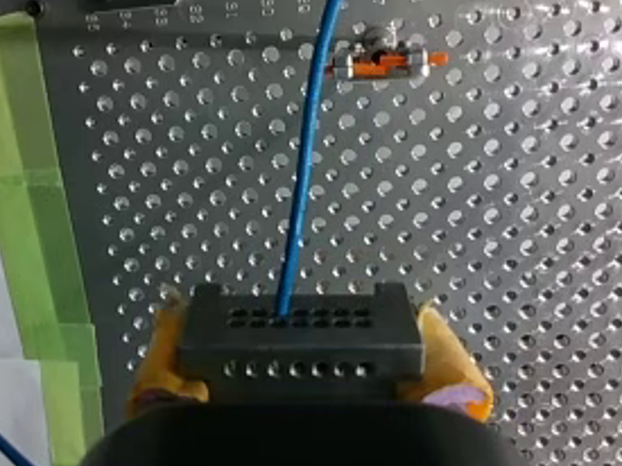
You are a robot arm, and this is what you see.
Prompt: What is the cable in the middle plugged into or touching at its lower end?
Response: The dark grey block with rows of holes

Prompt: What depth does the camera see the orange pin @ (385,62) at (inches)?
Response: 8.9 in

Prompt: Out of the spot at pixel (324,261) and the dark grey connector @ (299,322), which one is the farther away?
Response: the spot at pixel (324,261)

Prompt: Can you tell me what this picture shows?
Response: A blue cable runs down to a dark grey block with rows of holes, in front of a perforated metal board with a small orange and silver part on it and green tape along the left side.

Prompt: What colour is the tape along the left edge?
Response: Light green

